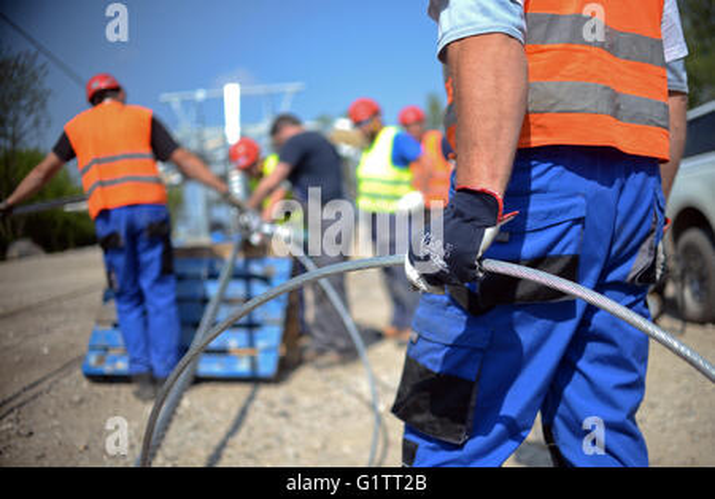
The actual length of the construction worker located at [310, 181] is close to 5.0 feet.
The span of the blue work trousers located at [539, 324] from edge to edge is 1.5 feet.
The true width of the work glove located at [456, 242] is 0.4 feet.
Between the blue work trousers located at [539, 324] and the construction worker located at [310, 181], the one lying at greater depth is the construction worker.
